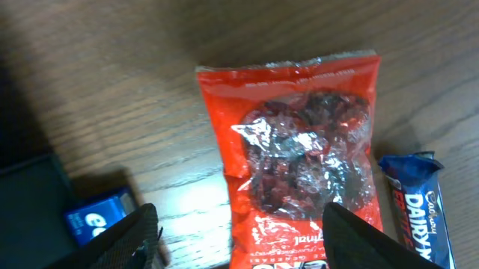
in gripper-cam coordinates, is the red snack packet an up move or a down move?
It has to go up to point at the red snack packet.
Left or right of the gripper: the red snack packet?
Right!
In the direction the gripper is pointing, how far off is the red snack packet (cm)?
6.1 centimetres from the fingertips.
